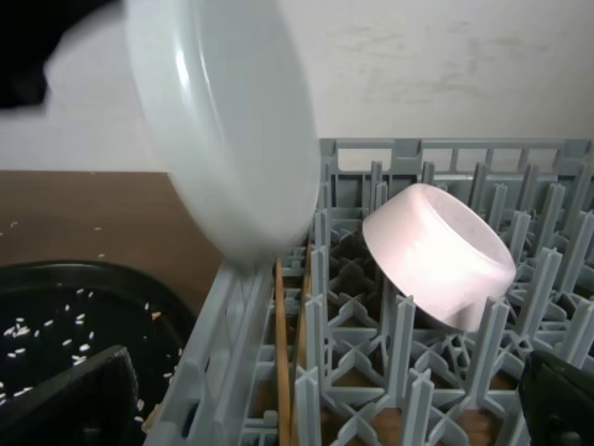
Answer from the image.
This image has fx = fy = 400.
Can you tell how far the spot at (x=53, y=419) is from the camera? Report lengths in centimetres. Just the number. 7.1
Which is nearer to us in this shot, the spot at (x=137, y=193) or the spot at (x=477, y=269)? spot at (x=477, y=269)
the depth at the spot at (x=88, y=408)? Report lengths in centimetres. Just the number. 8.0
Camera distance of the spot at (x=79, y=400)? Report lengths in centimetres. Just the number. 7.7
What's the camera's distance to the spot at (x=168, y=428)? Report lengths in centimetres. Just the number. 16.2
